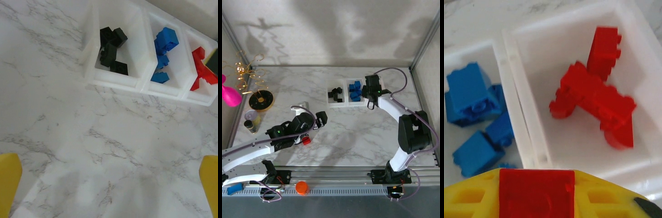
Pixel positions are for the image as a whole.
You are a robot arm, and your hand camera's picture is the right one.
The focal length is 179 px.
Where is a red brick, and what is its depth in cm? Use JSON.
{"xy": [536, 193], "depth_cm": 6.7}
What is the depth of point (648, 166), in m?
0.17
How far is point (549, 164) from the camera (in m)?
0.12
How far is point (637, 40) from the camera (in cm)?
15.0
